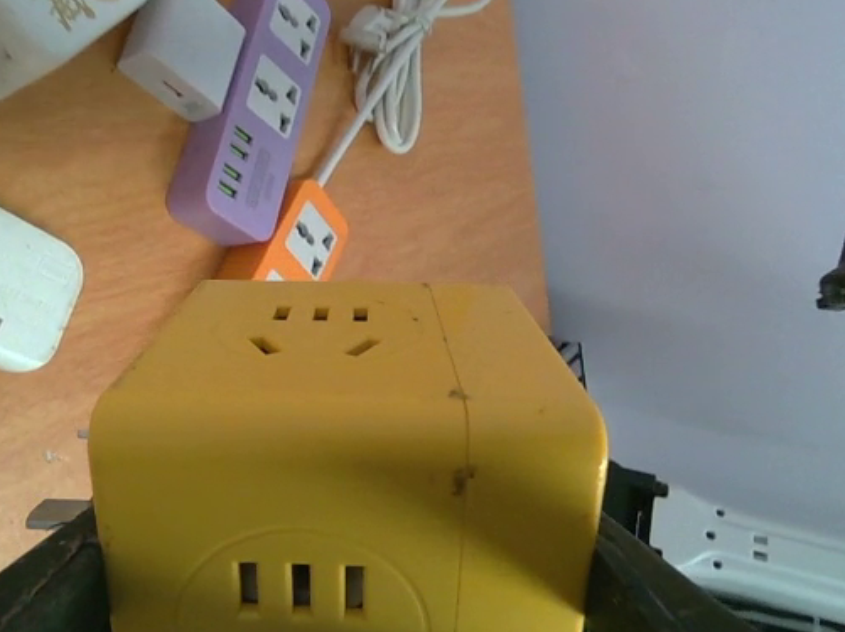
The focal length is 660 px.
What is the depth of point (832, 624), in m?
0.403
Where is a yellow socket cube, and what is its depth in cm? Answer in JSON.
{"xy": [346, 477], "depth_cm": 7.1}
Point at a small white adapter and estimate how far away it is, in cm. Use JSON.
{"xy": [181, 46], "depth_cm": 30.8}
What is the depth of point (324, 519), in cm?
7.2
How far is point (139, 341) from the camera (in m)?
0.319
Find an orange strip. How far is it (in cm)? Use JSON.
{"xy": [304, 233], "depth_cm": 37.1}
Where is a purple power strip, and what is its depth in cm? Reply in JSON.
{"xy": [253, 98], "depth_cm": 34.1}
